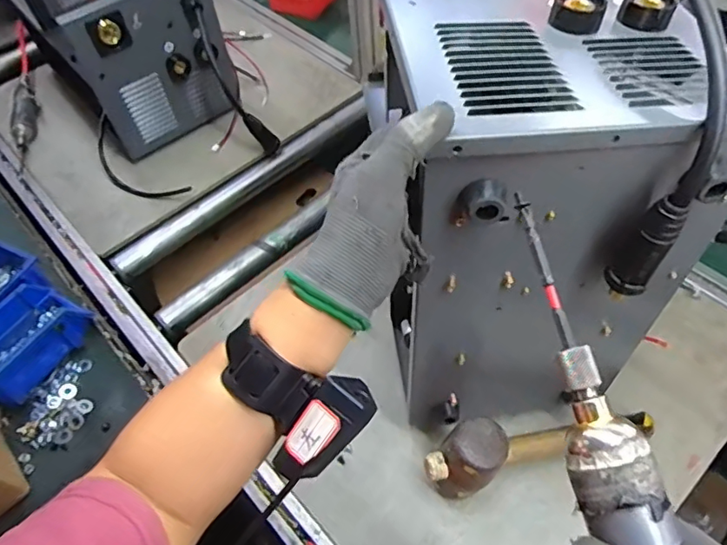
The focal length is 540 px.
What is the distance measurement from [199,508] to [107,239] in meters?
0.68

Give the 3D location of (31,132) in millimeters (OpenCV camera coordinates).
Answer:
(-636, -269, 1026)

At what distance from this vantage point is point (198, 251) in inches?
40.97

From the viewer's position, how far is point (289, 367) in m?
0.32

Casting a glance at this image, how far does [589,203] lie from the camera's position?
38.3 centimetres

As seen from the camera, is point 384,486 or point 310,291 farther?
point 384,486

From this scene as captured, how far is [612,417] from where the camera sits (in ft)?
0.88

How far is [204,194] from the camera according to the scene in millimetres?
946

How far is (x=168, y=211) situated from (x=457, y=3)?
2.145ft

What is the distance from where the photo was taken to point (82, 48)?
79.5 cm

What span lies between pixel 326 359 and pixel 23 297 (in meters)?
0.59

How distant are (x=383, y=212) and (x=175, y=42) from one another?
0.74 meters

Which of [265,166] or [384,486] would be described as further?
[265,166]

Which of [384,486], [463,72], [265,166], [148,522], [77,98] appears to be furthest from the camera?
[77,98]

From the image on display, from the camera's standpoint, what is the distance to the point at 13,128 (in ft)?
3.29

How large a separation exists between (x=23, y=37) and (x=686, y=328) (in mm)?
1411

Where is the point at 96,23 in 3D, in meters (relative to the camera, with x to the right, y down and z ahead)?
(-0.389, -0.363, 0.781)

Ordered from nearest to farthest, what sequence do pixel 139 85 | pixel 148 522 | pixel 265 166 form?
pixel 148 522 → pixel 139 85 → pixel 265 166

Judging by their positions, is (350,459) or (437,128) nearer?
(437,128)

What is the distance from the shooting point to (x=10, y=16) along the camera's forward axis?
1.24m

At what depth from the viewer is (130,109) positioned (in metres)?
0.90

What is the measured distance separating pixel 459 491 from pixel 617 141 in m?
0.42

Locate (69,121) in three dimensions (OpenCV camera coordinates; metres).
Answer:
(-0.580, -0.299, 1.056)
